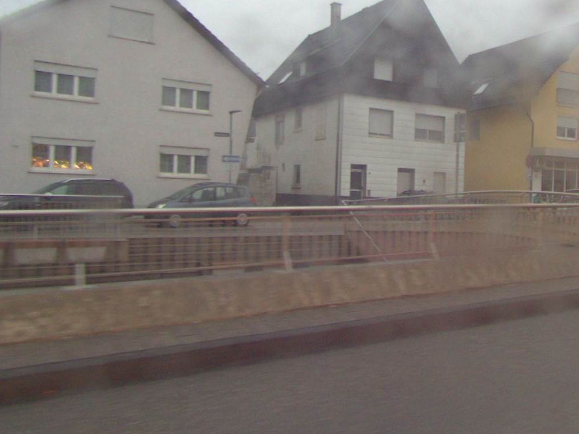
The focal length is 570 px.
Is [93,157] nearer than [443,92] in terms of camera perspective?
Yes

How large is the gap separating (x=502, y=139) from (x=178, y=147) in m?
21.4

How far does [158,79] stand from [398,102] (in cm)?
1343

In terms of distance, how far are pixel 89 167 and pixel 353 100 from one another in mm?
13650

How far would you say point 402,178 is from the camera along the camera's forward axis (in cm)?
3207

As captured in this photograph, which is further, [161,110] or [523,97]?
[523,97]

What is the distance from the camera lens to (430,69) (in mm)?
32610

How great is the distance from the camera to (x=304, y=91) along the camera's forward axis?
109 feet

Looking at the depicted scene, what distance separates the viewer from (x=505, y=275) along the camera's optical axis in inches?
284

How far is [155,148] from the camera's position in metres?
24.8

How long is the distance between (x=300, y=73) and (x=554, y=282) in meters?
27.7

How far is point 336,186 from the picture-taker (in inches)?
1194

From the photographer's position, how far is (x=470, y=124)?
126 feet

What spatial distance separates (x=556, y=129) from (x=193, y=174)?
2390 centimetres

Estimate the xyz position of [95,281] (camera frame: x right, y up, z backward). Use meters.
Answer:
(-4.28, -1.36, -13.41)

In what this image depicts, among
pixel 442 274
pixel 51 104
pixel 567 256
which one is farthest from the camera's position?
pixel 51 104

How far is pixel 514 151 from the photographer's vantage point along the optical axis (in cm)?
3461

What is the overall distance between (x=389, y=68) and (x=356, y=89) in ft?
8.17

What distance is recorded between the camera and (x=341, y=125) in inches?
1180

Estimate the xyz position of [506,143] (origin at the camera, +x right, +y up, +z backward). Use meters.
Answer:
(14.15, 4.56, -35.19)

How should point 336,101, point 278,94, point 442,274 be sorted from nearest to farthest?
point 442,274, point 336,101, point 278,94

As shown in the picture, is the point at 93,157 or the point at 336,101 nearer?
the point at 93,157

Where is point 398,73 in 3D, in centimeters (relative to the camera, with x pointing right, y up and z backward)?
(623, 783, -3126)
